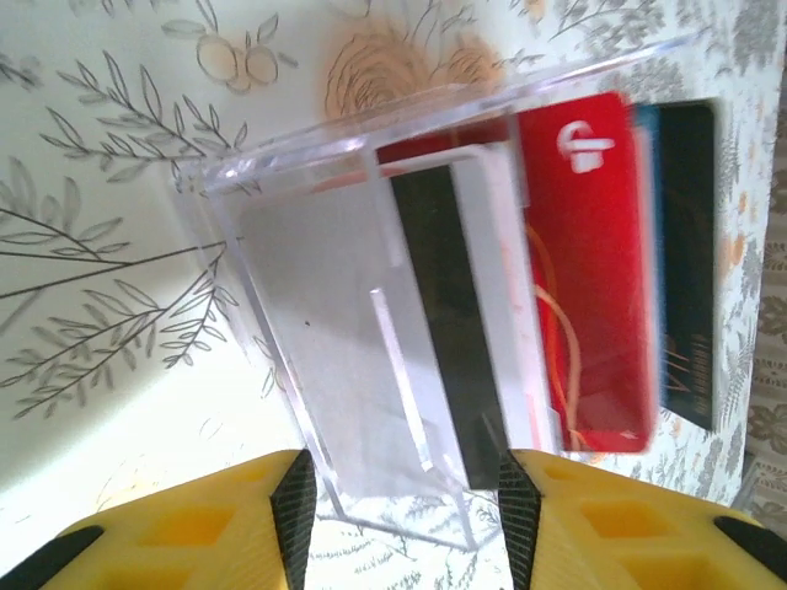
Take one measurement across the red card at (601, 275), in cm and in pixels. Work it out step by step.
True span ≈ 2.3 cm
Endpoints: (542, 284), (650, 268)
Span in the image = √((650 - 542)² + (284 - 268)²) = 109 px
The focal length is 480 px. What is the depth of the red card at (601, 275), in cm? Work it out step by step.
Distance from the camera = focal length · true span / span in the image = 480 · 2.3 / 109 = 10.1 cm
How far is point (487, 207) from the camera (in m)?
0.093
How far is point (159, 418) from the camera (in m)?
0.108
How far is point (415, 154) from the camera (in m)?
0.093
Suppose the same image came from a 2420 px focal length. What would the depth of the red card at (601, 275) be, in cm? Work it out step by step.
Distance from the camera = focal length · true span / span in the image = 2420 · 2.3 / 109 = 51.1 cm
